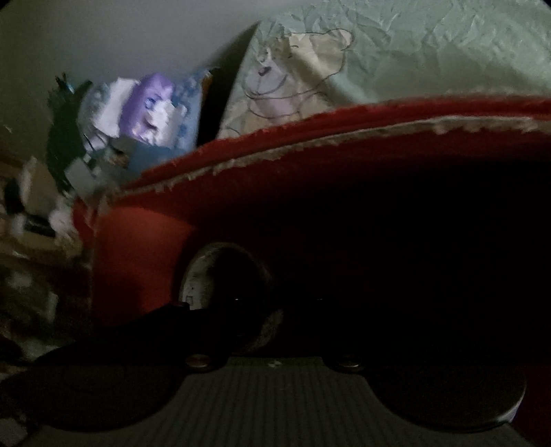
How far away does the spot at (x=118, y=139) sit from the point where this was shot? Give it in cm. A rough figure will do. about 39 cm
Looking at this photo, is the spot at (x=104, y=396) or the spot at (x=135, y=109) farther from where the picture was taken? the spot at (x=135, y=109)
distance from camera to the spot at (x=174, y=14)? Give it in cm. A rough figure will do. about 33 cm
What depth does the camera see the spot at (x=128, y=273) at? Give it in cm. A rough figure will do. about 15 cm
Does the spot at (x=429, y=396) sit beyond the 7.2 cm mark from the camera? no
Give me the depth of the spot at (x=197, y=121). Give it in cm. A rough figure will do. about 37 cm
